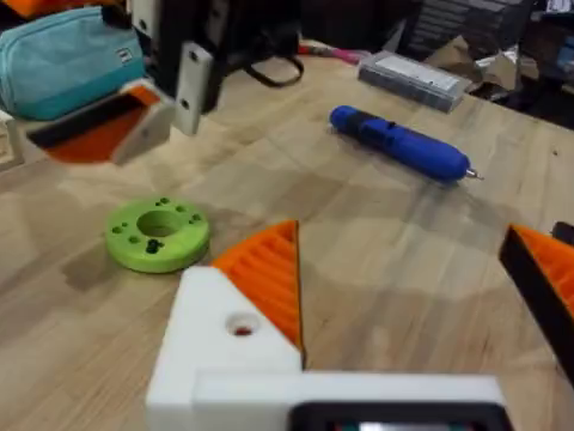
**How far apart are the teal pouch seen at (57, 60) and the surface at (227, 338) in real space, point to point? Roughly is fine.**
~55 centimetres

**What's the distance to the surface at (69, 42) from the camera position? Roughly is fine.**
Roughly 55 centimetres.

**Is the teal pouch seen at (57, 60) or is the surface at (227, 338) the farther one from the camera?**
My answer is the teal pouch seen at (57, 60).

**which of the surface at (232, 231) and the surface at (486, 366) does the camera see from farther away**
The surface at (232, 231) lies farther out.

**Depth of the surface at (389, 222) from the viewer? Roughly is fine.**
It's about 49 centimetres away.

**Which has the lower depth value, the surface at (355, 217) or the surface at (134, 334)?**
The surface at (134, 334) is closer.

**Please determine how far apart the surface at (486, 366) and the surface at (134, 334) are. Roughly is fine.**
28 centimetres or so.

